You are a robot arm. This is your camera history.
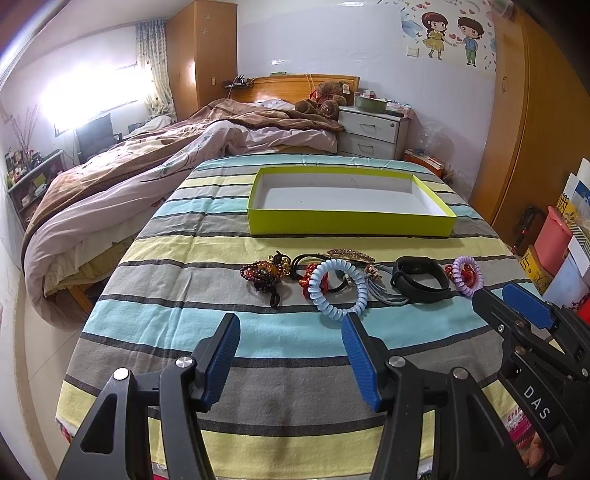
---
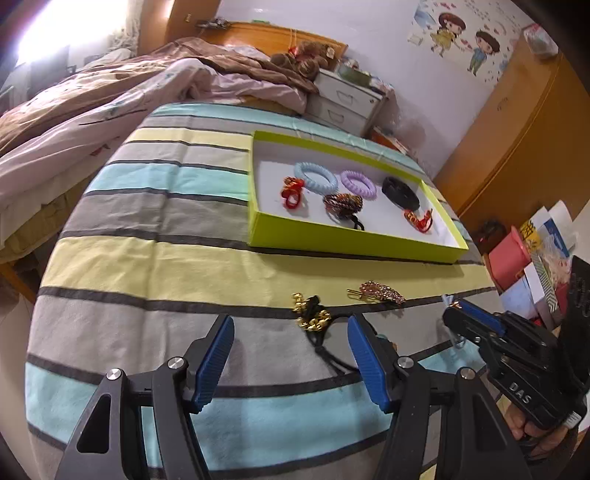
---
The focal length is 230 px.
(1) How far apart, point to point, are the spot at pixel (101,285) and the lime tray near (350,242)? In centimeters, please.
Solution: 18.8cm.
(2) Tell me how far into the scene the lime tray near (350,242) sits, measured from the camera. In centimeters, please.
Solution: 18.1cm.
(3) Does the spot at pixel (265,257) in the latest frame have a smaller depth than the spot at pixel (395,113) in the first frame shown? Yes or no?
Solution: Yes.
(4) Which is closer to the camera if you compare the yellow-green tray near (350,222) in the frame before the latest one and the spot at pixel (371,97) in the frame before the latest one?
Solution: The yellow-green tray near (350,222) in the frame before the latest one.
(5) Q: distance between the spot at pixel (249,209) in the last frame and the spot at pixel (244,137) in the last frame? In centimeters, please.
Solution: 15.6cm.
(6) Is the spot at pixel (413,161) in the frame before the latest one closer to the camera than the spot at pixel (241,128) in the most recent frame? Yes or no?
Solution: No.
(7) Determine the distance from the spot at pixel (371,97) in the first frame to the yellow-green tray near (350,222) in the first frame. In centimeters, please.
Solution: 172.1cm.
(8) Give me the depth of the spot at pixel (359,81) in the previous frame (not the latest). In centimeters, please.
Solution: 130.7cm.
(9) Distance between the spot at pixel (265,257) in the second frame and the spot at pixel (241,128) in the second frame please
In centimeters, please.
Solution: 23.4cm.
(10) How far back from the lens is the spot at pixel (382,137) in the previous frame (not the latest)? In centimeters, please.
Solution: 112.9cm.
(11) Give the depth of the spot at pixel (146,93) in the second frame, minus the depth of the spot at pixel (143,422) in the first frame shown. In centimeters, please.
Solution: 31.8cm.
